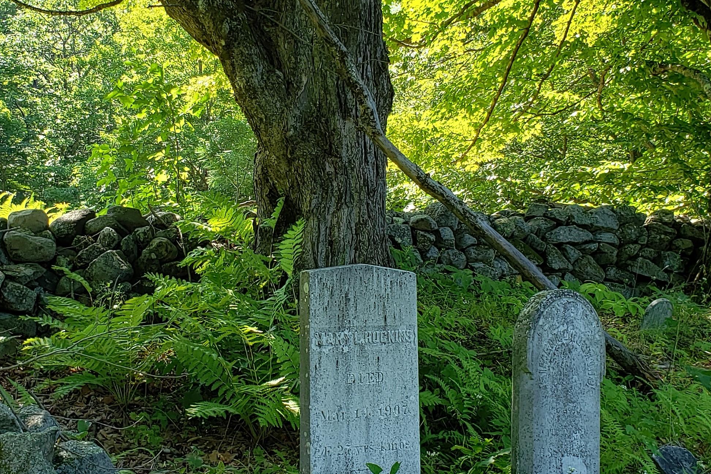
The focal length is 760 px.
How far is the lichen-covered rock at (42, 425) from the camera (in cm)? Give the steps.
Edges: (16, 412), (62, 432)
Real span ≈ 23.6 cm
Span in the image = √((62 − 16)² + (432 − 412)²) = 50 px
Depth = focal length × real span ÷ span in the image = 760 × 23.6 ÷ 50 = 358.7 cm
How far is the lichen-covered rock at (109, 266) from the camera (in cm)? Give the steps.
Edges: (86, 269), (133, 269)
Real span ≈ 39.6 cm
Span in the image = 133 − 86 = 47 px
Depth = focal length × real span ÷ span in the image = 760 × 39.6 ÷ 47 = 640.3 cm
